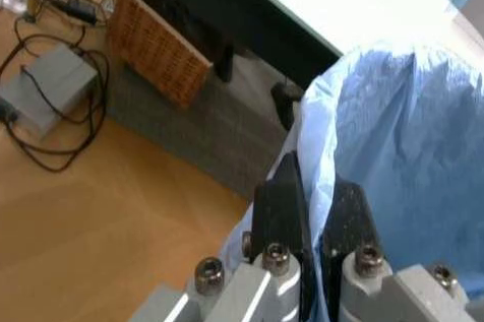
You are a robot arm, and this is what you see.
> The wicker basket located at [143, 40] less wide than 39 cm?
yes
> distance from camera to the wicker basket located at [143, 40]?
0.949 m
